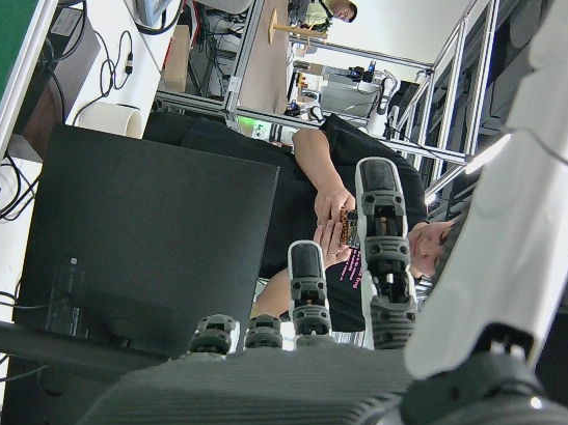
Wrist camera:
what depth is point x=522, y=408 at
Answer in a sentence.
Point x=522, y=408 sits 0.067 meters from the camera.

what depth is point x=522, y=219 at
Answer in a sentence.
Point x=522, y=219 sits 0.078 meters from the camera.

what depth is point x=559, y=43 at
Answer in a sentence.
Point x=559, y=43 sits 0.084 meters from the camera.

what depth is point x=159, y=379 at
Answer in a sentence.
Point x=159, y=379 sits 0.093 meters from the camera.

